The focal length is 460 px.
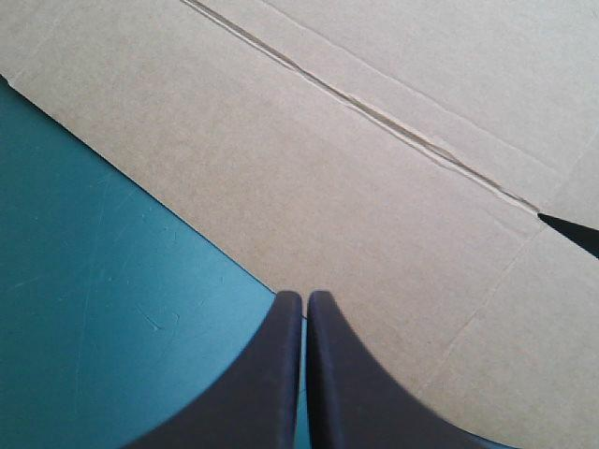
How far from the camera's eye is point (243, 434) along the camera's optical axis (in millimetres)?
61

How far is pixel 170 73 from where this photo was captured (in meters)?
0.27

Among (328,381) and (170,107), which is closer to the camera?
(328,381)

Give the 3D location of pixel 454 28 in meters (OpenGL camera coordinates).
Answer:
(0.093, 0.104, -0.279)

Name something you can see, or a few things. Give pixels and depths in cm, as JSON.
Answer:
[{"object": "brown box", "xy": [393, 168], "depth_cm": 25.0}]

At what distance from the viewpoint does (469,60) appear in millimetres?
270

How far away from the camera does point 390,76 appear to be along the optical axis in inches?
10.73

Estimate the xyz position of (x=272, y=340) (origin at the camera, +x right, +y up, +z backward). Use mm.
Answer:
(-5, -27, -92)

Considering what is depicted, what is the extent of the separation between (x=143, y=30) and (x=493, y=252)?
23.9cm

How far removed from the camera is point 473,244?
23.2 centimetres

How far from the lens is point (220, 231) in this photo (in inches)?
9.35

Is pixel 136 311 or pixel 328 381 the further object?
pixel 136 311

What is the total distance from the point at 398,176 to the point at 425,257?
4.6cm

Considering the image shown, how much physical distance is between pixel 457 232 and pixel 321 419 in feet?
0.59

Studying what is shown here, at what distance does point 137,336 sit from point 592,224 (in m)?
0.23

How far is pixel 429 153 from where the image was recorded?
0.25m

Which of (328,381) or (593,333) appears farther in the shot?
(593,333)

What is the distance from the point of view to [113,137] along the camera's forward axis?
25.9 cm
